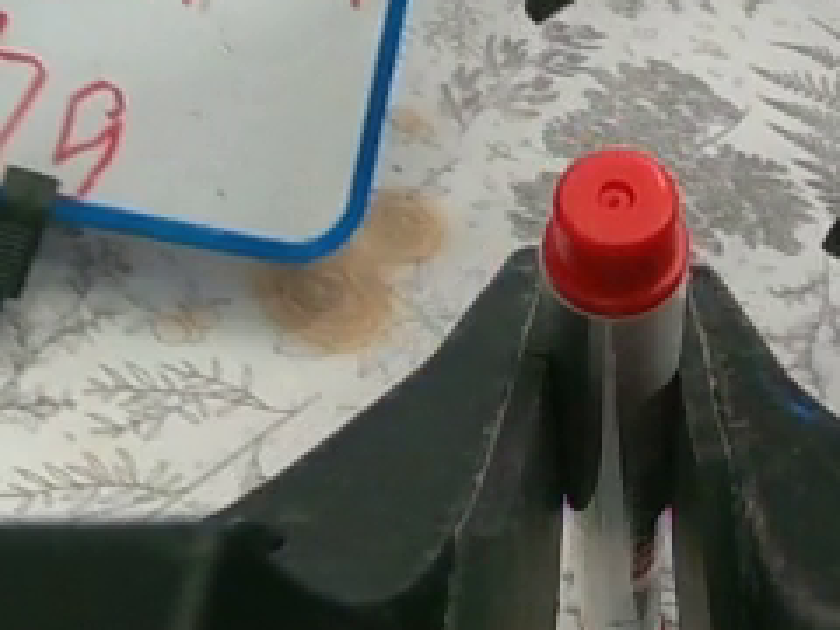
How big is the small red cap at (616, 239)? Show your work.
Physical span ≈ 1.2 cm
Edges: (616, 152), (616, 316)
Span in pixels = 316 - 152 = 164 px
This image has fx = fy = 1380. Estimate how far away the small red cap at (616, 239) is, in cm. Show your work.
Depth = focal length * physical span / span in pixels = 1380 * 1.2 / 164 = 10.1 cm
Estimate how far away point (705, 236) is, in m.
0.50
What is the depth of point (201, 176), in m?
0.36
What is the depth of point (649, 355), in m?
0.11
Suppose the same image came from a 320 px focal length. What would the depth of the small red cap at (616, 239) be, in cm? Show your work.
Depth = focal length * physical span / span in pixels = 320 * 1.2 / 164 = 2.3 cm
